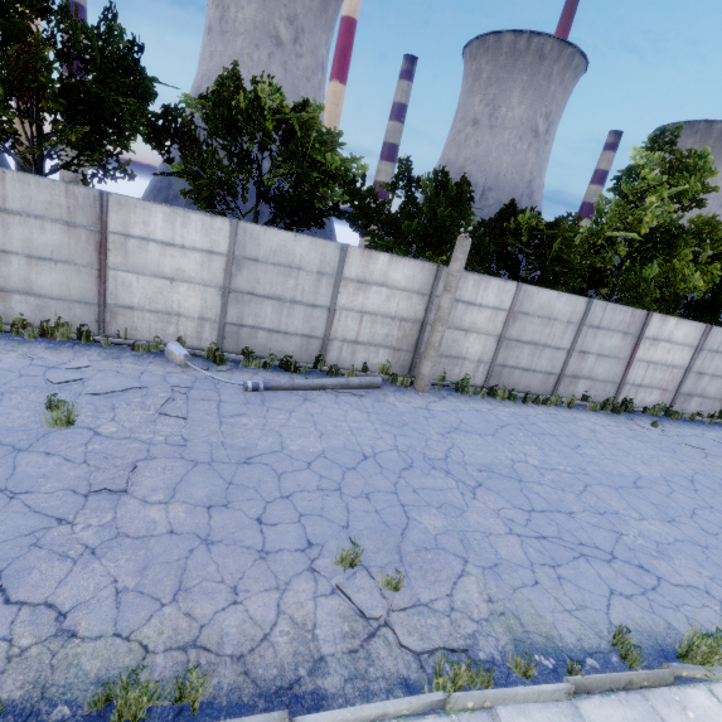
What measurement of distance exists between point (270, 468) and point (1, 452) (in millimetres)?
3921

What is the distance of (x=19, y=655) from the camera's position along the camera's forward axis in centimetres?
354

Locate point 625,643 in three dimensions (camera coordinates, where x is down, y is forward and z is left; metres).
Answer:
(3.51, 5.06, -3.28)

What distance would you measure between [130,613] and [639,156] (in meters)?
21.7

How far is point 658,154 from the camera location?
1521cm

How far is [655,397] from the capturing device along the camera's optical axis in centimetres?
1632

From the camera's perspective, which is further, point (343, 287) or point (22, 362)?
point (343, 287)

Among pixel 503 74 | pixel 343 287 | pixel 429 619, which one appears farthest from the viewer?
pixel 503 74

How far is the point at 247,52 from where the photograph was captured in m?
63.1

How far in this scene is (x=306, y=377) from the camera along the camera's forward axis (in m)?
11.2

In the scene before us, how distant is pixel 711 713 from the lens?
459 cm

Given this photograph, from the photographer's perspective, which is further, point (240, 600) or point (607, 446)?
point (607, 446)

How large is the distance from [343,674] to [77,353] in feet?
30.2

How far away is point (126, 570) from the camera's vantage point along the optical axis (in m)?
4.56

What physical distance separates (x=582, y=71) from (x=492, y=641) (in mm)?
104882

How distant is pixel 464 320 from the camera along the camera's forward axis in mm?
13119

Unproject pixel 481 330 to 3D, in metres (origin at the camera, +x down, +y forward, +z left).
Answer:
(-0.99, 13.40, -3.99)

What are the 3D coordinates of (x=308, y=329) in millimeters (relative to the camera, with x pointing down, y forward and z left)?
(-936, 12022, 1588)

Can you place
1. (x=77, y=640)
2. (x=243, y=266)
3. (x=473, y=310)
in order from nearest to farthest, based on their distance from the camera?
(x=77, y=640)
(x=243, y=266)
(x=473, y=310)

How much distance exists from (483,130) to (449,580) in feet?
300

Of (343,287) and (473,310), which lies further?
(473,310)

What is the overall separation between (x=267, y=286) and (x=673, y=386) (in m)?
16.2

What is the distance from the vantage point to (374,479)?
742 centimetres
